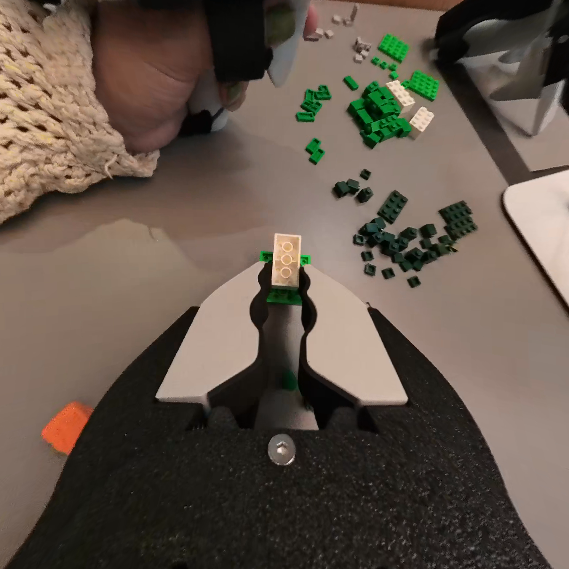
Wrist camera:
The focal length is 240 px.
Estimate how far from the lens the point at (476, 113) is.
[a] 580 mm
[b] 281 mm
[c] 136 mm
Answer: [b]
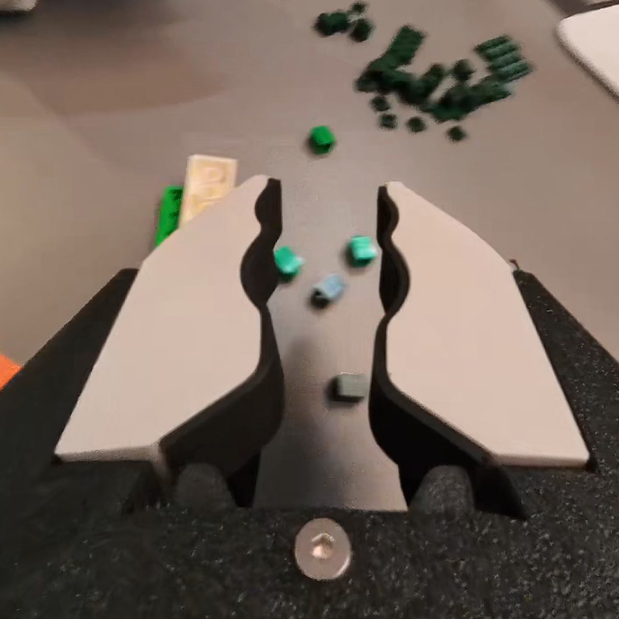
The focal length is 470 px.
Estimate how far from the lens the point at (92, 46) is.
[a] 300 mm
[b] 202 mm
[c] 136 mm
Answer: [b]
